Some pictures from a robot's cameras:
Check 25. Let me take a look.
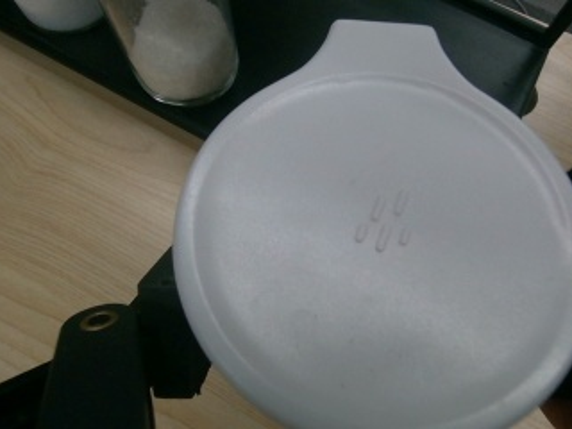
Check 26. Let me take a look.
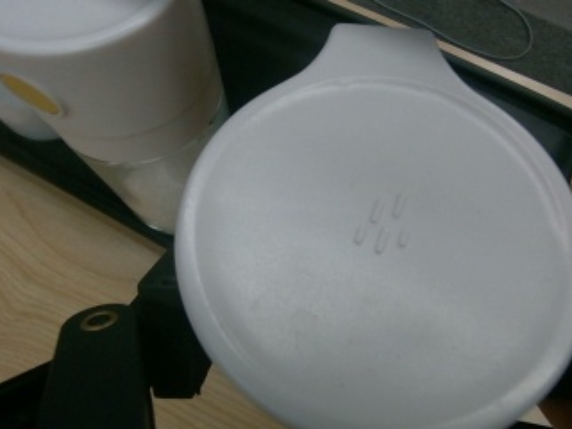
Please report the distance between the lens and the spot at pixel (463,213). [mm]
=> Close to 69 mm.
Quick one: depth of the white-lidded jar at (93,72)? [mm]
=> Somewhere near 97 mm.
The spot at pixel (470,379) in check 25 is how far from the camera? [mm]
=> Around 58 mm.
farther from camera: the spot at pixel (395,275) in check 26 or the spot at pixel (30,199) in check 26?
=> The spot at pixel (30,199) in check 26 is further away.
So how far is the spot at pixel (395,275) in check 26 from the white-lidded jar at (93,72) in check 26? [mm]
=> They're about 85 mm apart.
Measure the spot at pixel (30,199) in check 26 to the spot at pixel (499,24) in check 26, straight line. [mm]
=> Estimated: 1434 mm.
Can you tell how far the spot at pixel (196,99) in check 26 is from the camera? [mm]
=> Estimated at 125 mm.
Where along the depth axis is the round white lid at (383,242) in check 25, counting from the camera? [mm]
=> Approximately 68 mm.
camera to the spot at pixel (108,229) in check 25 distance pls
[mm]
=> 217 mm, roughly.
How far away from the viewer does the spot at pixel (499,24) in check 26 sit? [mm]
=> 1211 mm, roughly.
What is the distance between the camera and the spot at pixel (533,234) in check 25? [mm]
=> It's about 66 mm away.
